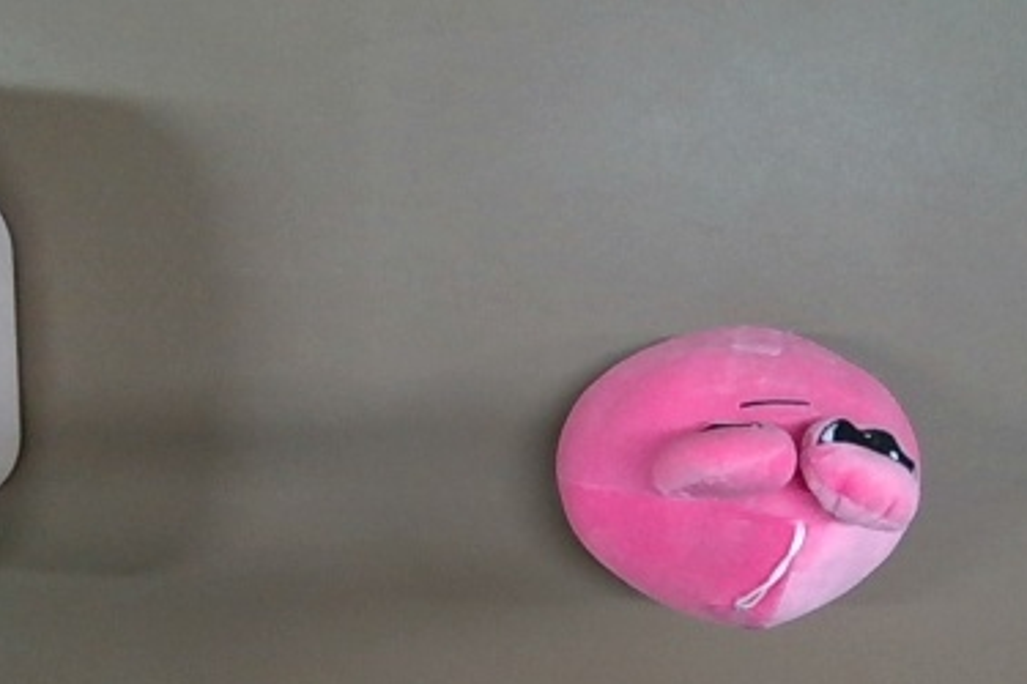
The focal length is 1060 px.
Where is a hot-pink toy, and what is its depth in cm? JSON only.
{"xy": [738, 466], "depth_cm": 43.9}
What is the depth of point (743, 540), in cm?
49.4
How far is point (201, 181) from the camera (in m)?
0.604
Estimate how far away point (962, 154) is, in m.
0.592
